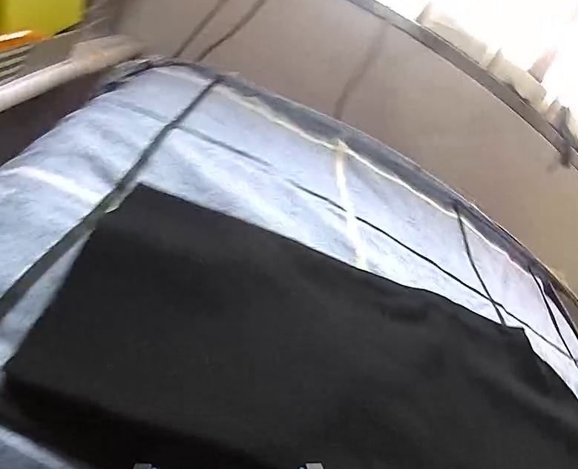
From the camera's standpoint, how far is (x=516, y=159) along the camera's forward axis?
74.5 centimetres

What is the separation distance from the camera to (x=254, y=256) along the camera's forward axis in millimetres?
230

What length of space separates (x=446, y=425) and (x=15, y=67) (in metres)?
0.42

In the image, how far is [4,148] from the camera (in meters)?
0.38

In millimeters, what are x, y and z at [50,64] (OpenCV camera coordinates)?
(-228, -190, 403)

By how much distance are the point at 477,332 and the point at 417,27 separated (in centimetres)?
54.8

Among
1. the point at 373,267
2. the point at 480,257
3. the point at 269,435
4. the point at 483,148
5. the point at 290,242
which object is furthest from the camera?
the point at 483,148

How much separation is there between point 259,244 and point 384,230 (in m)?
0.16

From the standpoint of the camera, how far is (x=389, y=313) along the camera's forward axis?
0.26 meters

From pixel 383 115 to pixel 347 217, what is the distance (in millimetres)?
426

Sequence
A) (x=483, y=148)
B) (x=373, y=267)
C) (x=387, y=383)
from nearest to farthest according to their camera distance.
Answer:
(x=387, y=383) → (x=373, y=267) → (x=483, y=148)

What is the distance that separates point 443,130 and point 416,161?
0.243ft

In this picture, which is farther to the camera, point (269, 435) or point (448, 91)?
point (448, 91)

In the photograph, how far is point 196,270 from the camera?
0.647ft

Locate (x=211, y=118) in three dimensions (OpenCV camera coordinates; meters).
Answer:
(-0.063, -0.102, 0.383)

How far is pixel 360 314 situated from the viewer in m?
0.24

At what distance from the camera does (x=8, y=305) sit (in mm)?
143

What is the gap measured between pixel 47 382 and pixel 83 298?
4.3 cm

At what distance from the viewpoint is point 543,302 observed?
49.9 cm

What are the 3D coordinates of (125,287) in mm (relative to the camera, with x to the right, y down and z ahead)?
(-64, 19, 171)

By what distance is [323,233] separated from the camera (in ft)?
1.02

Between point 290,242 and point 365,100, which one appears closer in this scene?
point 290,242

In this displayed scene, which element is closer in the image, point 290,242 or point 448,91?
point 290,242
